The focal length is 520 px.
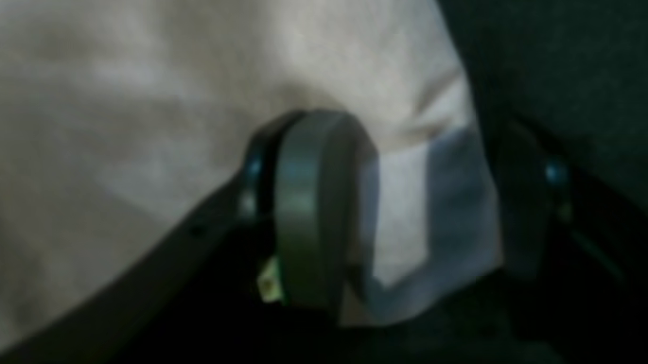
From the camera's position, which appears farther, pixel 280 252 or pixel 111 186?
pixel 111 186

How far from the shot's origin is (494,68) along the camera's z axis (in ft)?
0.391

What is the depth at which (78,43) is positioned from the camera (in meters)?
0.138

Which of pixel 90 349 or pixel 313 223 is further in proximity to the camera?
pixel 313 223

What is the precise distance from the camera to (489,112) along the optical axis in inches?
4.56

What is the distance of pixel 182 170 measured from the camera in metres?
0.141

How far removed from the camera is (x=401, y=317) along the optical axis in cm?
14.0

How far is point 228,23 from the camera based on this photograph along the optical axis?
0.415 feet

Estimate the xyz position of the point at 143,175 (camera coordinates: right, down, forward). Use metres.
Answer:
(-0.045, -0.002, 0.145)

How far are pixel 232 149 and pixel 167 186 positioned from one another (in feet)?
0.071

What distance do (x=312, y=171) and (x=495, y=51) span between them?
5.9 cm

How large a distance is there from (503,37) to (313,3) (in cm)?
4.4

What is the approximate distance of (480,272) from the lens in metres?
0.121

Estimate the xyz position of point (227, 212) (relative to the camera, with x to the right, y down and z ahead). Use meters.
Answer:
(-0.015, 0.005, 0.090)

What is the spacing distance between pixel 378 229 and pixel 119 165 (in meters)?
0.070

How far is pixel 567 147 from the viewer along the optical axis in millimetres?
119
